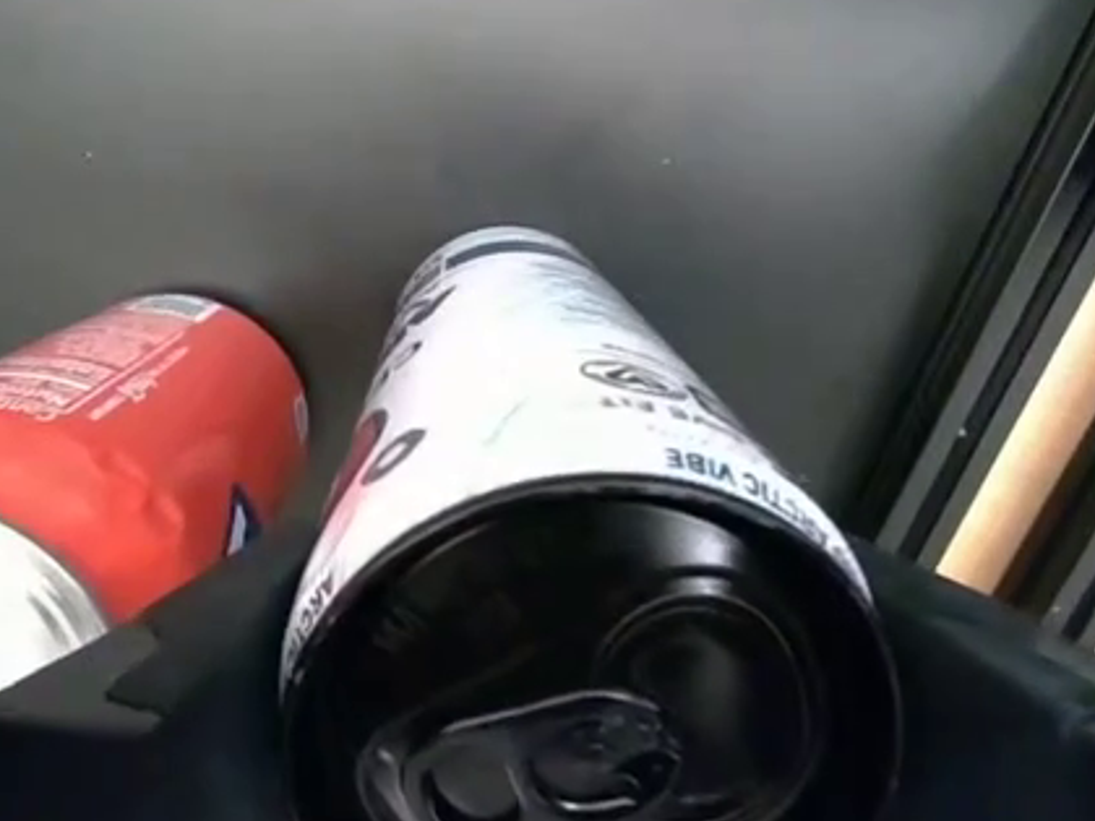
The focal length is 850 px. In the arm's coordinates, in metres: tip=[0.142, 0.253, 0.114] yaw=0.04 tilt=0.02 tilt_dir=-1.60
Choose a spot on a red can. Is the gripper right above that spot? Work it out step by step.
Red can: at (35, 493)
Where the gripper would land: (560, 538)
Error right in the image ≈ -0.068 m
Error up in the image ≈ 0.006 m
Image right, in the arm's axes = (cos(yaw), sin(yaw)) = (cos(0.04), sin(0.04)) = (0.999, 0.040)
Image up, in the arm's axes = (-sin(yaw), cos(yaw)) = (-0.040, 0.999)
Move = error right × image right + error up × image up = -0.068 × (0.999, 0.040) + 0.006 × (-0.040, 0.999) = (-0.068, 0.003) m
New position = tip + move = (0.142, 0.253) + (-0.068, 0.003) = (0.074, 0.256) m
Length of the move = √((-0.068)² + 0.003²) = 0.068 m
Lined up (within 0.02 m)? 0.068 ≥ 0.02, so no
